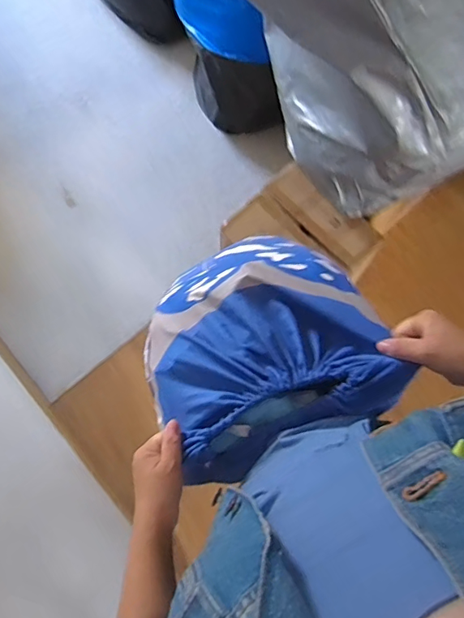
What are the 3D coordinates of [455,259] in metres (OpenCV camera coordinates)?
(0.828, -0.185, 1.751)

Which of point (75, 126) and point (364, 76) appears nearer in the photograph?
point (364, 76)

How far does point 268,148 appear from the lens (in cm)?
167.4

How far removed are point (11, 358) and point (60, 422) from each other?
0.836 feet

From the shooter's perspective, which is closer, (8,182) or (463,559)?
(463,559)

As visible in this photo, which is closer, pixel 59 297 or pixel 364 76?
pixel 364 76

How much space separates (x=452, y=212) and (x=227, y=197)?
81.6 centimetres

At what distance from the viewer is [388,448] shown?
304 millimetres

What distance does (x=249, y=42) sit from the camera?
4.898ft

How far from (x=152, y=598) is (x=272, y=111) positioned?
1.481 metres

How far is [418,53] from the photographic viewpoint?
2.641ft

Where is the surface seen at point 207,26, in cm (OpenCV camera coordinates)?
(-8.0, -90.9, 152.0)

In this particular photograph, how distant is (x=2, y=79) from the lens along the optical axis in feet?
6.039

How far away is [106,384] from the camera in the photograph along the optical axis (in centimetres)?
151.3

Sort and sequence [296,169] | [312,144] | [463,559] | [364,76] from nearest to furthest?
[463,559], [364,76], [312,144], [296,169]

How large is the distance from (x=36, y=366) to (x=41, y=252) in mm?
402

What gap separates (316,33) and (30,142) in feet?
4.430

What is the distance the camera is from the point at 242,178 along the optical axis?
1.757 metres

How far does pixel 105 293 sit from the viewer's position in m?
1.598

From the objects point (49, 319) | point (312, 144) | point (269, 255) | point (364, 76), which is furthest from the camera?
point (49, 319)

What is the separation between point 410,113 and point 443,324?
0.550 meters

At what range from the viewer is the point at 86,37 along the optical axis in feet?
6.219

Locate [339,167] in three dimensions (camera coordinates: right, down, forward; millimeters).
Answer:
(254, -334, 1115)
